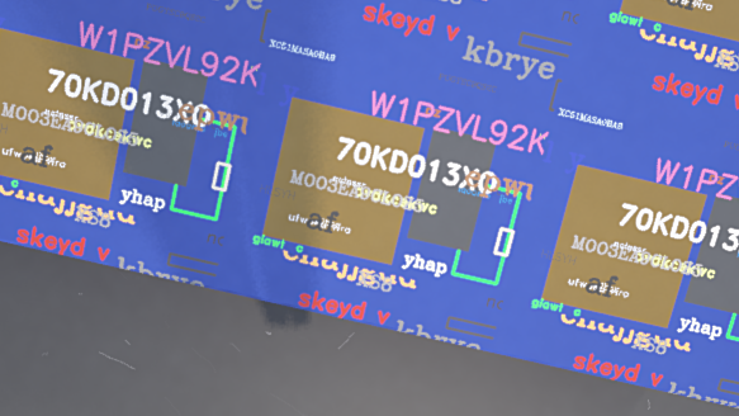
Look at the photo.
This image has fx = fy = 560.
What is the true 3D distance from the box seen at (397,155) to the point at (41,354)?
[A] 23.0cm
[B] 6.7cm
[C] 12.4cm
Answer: [C]
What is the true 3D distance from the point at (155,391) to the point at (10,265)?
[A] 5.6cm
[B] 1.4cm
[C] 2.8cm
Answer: [A]
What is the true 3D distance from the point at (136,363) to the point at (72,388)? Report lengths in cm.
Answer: 2.1cm
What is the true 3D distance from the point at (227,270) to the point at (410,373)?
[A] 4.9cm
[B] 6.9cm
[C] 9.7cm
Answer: [B]
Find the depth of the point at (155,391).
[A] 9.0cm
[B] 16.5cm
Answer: [B]
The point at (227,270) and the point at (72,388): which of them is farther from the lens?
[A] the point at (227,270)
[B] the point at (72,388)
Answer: [B]
